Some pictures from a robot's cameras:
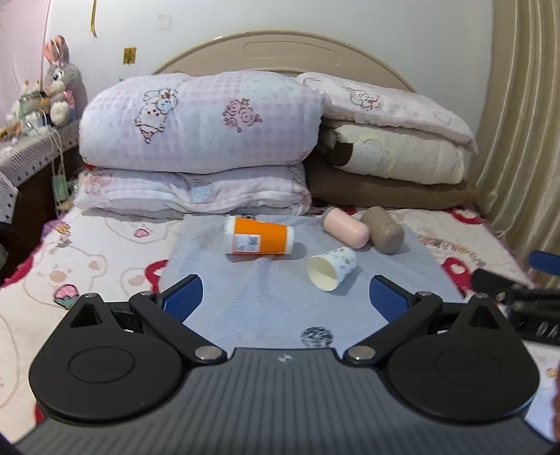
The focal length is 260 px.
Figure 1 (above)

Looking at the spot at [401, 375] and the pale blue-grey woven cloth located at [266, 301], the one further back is the pale blue-grey woven cloth located at [266, 301].
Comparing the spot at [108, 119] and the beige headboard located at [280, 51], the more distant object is the beige headboard located at [280, 51].
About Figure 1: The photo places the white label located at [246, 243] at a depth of 48.7 centimeters.
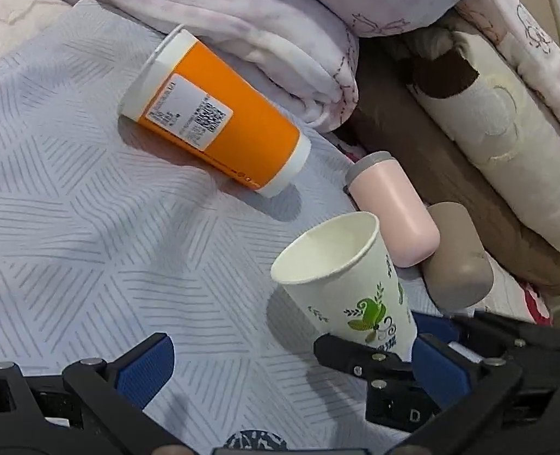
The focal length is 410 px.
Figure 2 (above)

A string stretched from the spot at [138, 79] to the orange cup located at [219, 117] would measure 5.9 centimeters.
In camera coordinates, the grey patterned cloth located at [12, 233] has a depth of 17.5 centimeters.
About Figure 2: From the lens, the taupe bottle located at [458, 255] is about 37.9 centimeters away.
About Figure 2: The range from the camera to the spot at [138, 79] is 23.4 centimeters.
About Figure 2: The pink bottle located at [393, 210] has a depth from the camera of 38.2 centimeters.
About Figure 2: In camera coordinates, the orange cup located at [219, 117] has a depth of 25.9 centimeters.
